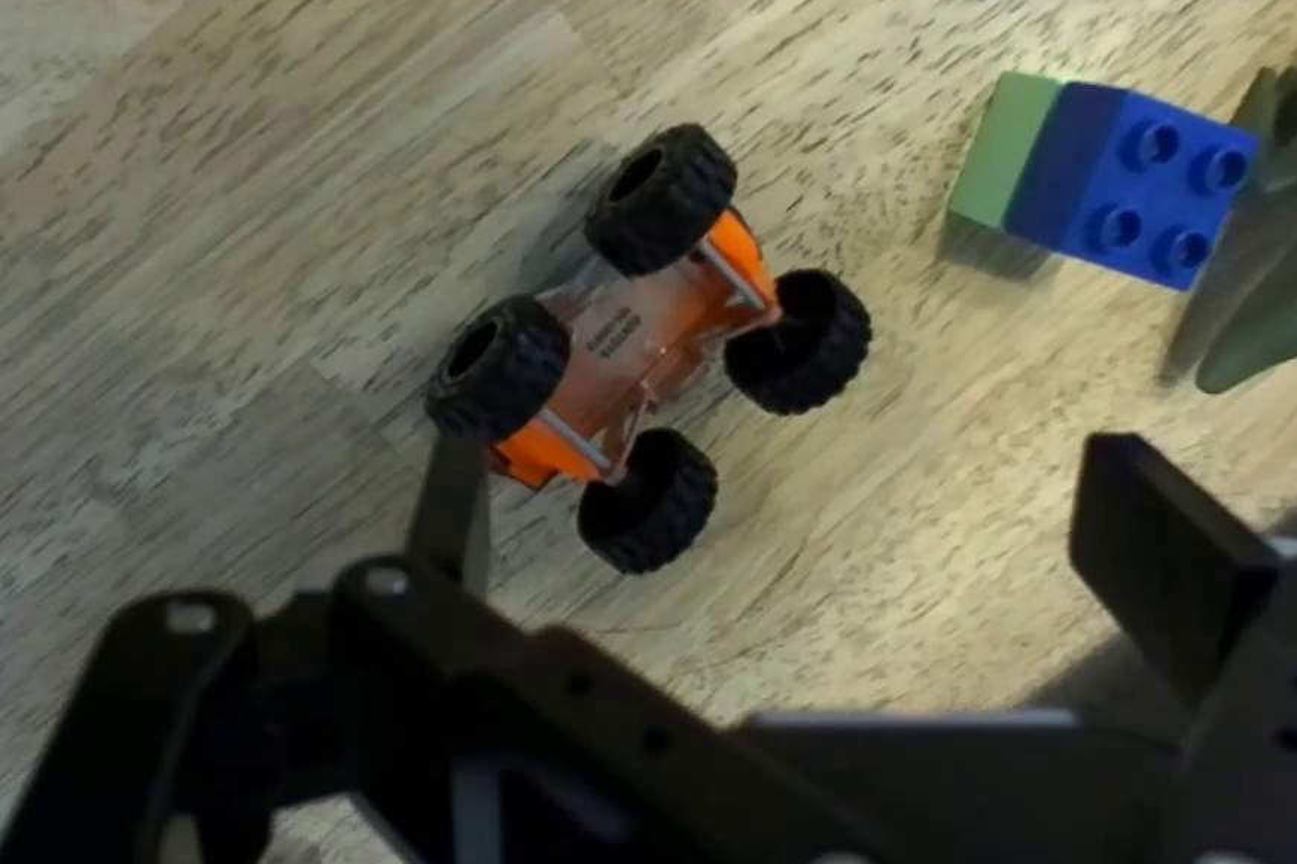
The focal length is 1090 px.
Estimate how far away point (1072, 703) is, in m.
0.300
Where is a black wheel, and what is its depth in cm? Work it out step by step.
Position in the image: (667, 191)
Opposite edges: (602, 256), (720, 146)
Span in pixels = sqrt((720 - 602)^2 + (256 - 146)^2) = 161 px
Actual span: about 2.6 cm
Depth = focal length * actual span / span in pixels = 1090 * 2.6 / 161 = 17.6 cm
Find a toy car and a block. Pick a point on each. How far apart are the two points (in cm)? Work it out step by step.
Toy car: at (568, 362), depth: about 18.2 cm
Block: at (1138, 169), depth: about 19.8 cm
Offset across the image: about 10.9 cm
Depth offset = 19.8 - 18.2 = 1.6 cm
Distance = sqrt(offset across the image^2 + depth offset^2) = sqrt(10.9^2 + 1.6^2) = 11.0 cm
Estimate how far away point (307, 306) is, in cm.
21.3
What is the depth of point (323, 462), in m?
0.226
